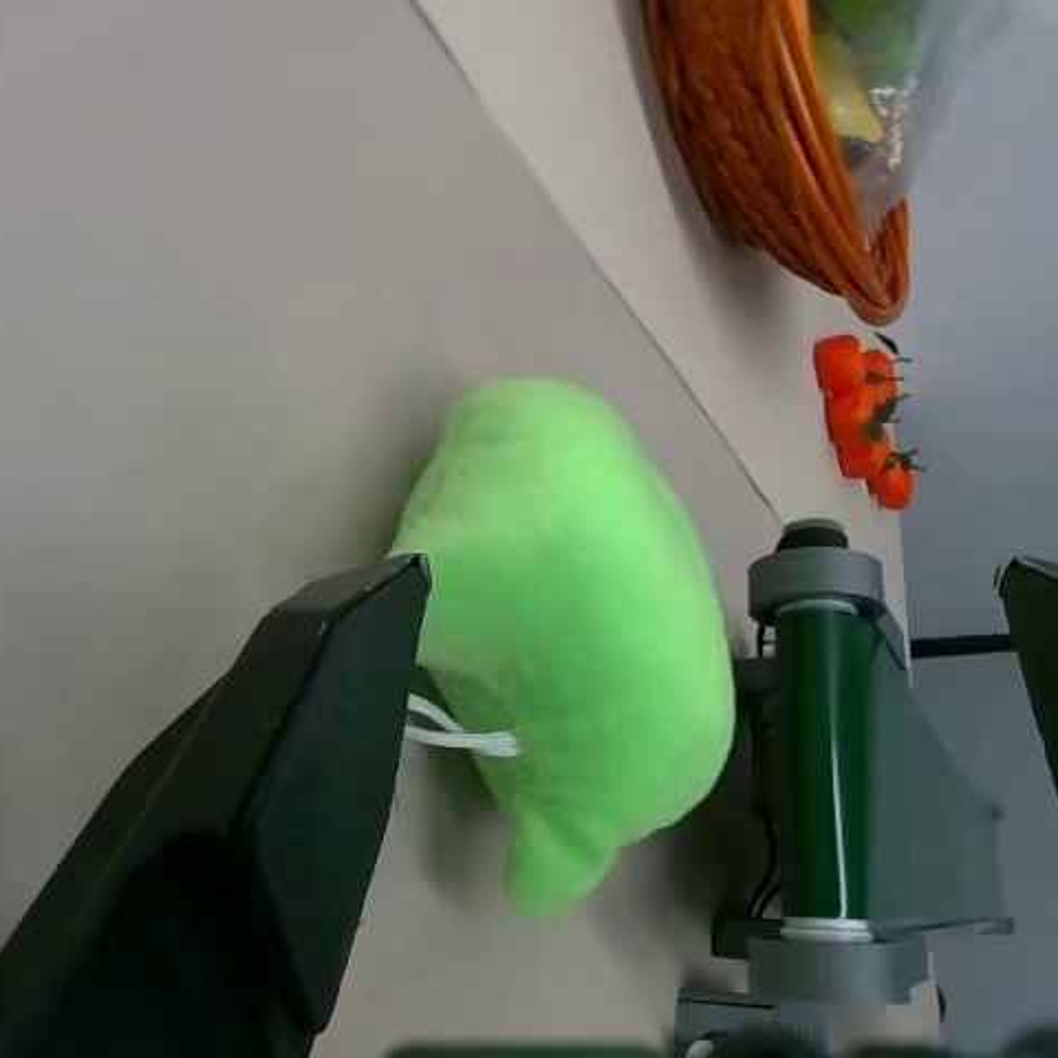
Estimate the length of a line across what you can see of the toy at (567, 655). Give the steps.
Physical size ≈ 8.5 cm
Endpoints: (436, 441), (671, 824)
Apparent size = √((671 − 436)² + (824 − 441)²) = 449 px
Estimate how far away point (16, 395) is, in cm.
9.9
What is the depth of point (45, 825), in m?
0.096
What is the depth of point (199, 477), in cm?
12.1
